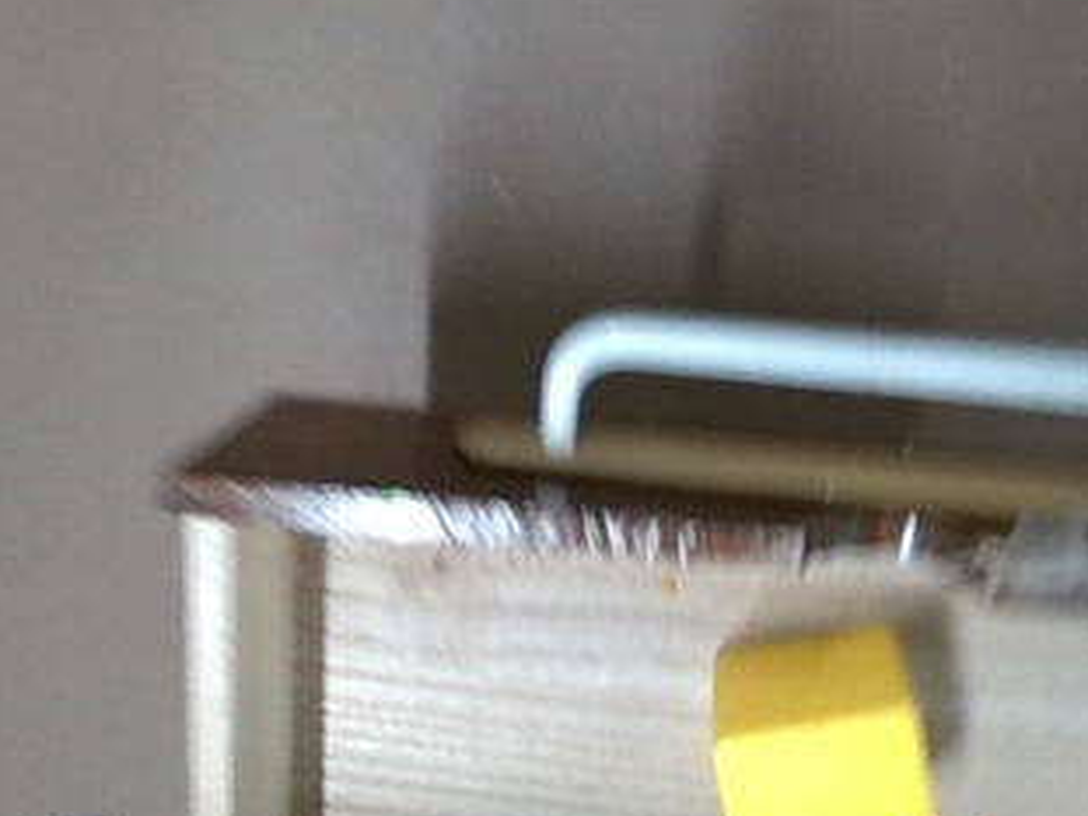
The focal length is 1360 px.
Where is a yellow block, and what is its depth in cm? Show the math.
Pixel: (820, 723)
Opposite edges: (718, 784), (925, 752)
Size in the image = √((925 − 718)² + (784 − 752)²) = 209 px
Actual size ≈ 5.2 cm
Distance from the camera = focal length × actual size ÷ size in the image = 1360 × 5.2 ÷ 209 = 33.8 cm
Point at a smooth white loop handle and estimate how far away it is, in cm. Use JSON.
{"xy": [662, 344], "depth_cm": 32.1}
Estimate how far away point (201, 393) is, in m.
0.49
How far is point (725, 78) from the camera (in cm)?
44.5
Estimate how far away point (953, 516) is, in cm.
30.9
